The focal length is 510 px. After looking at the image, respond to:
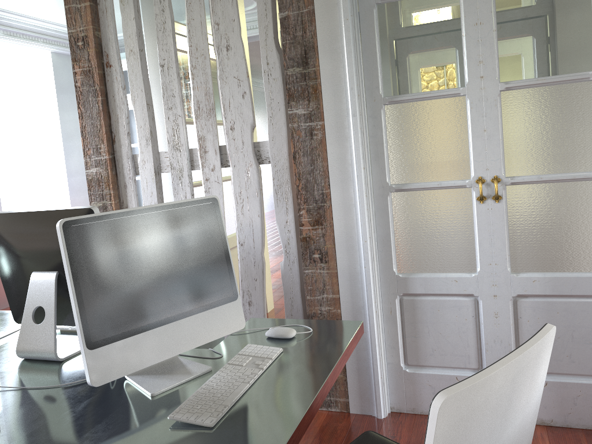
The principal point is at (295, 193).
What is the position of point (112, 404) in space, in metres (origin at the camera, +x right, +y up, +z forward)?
(-0.47, -0.54, 1.30)

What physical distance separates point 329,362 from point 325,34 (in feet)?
5.11

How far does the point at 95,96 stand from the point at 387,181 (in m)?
1.70

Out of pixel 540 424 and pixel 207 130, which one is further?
pixel 207 130

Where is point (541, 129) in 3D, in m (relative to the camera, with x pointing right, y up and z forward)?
(1.05, 0.27, 2.19)

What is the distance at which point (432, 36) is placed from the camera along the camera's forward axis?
2296 mm

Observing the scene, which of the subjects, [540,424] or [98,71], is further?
[98,71]

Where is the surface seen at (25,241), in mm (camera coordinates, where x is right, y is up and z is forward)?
(-895, -159, 1691)

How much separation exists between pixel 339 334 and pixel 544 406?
127 cm

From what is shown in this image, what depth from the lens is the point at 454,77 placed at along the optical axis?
2.28m

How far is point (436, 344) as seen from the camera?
2.44 metres

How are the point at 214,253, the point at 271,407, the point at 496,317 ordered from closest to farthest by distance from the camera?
the point at 271,407, the point at 214,253, the point at 496,317

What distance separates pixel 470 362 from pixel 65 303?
70.0 inches

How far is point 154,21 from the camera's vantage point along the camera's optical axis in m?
3.06

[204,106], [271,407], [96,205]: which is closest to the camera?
[271,407]

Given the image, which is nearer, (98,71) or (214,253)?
(214,253)

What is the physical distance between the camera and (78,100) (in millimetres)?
2926

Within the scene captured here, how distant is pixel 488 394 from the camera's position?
902 mm

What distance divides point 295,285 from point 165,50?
143 centimetres

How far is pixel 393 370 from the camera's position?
2514 mm

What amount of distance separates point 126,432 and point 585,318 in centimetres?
194

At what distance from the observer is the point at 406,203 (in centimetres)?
242

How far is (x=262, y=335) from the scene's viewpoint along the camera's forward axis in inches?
67.0
